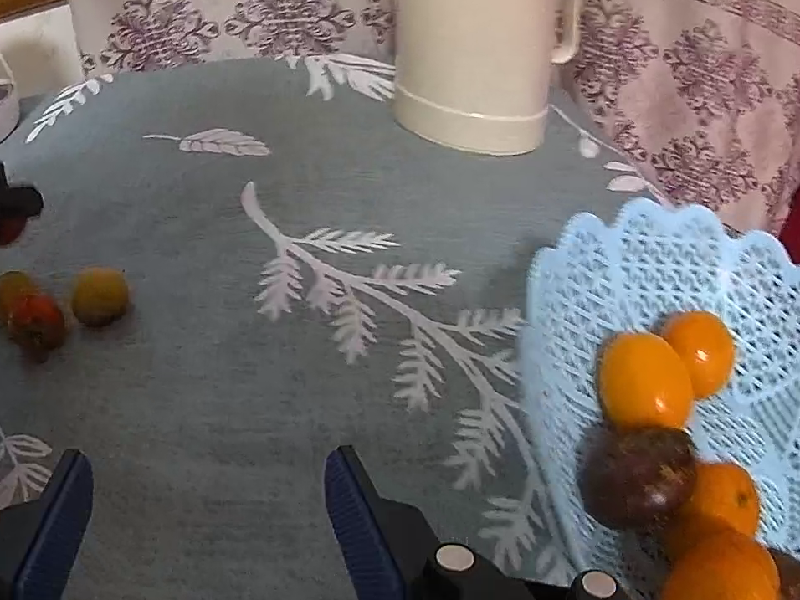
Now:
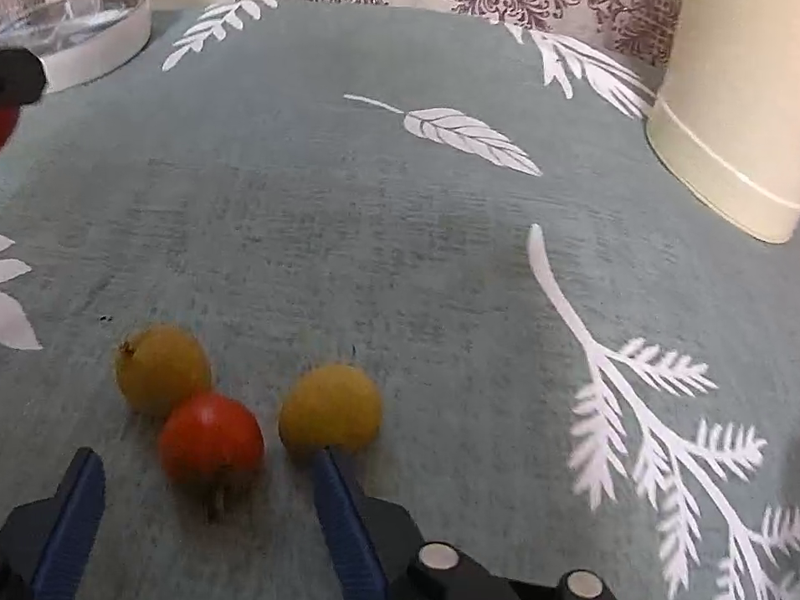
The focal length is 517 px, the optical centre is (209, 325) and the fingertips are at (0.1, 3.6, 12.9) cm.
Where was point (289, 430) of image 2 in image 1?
[74, 306]
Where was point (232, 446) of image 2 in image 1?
[40, 312]
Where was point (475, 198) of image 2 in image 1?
[213, 178]
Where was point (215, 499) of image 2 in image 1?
[34, 342]
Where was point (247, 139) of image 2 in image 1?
[73, 176]
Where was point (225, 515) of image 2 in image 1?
[45, 358]
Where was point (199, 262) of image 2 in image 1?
[38, 248]
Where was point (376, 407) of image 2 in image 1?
[122, 286]
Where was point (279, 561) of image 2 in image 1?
[72, 373]
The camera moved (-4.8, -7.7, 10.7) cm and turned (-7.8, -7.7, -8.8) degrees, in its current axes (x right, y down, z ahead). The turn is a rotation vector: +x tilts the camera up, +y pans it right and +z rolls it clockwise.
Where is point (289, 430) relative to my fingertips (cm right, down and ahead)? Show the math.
Match in image 1: (74, 306)
Lens distortion: small
Corrected for the turn = (74, 306) rotated by (7.8, 7.7, 8.8) degrees = (154, 221)
Disparity in y = 221 - 430 = -209 px
Pixels from centre = 221 - 325 = -104 px
Depth = (focal length * move down - pixels from centre * move ahead) / disparity = (517 * (-7.7) - (-104) * 10.7) / (-209) = (-3980.9 - (-1112.8)) / (-209) = -2868.1 / (-209) = 13.7 cm
Right of the camera = (x - centre x) * depth / focal length = (289 - 209) * 13.7 / 517 = 2.1 cm
Down from the camera = (y - centre y) * depth / focal length = (430 - 325) * 13.7 / 517 = 2.8 cm
From the fingertips = (right, down, depth) - fingertips = (2.1, 2.8, 13.7) - (0.1, 3.6, 12.9) = (2.0, -0.8, 0.8) cm
If I closed now, would that point be between the fingertips? maybe
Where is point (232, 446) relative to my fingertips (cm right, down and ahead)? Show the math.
Match in image 1: (40, 312)
Lens distortion: small
Corrected for the turn = (40, 312) rotated by (7.8, 7.7, 8.8) degrees = (121, 223)
Disparity in y = 223 - 446 = -223 px
Pixels from centre = 223 - 325 = -102 px
Depth = (focal length * move down - pixels from centre * move ahead) / disparity = (517 * (-7.7) - (-102) * 10.7) / (-223) = (-3980.9 - (-1091.4)) / (-223) = -2889.5 / (-223) = 13.0 cm
Right of the camera = (x - centre x) * depth / focal length = (232 - 209) * 13.0 / 517 = 0.6 cm
Down from the camera = (y - centre y) * depth / focal length = (446 - 325) * 13.0 / 517 = 3.0 cm
From the fingertips = (right, down, depth) - fingertips = (0.6, 3.0, 13.0) - (0.1, 3.6, 12.9) = (0.5, -0.6, 0.1) cm
If I closed now, would that point be between the fingertips? yes
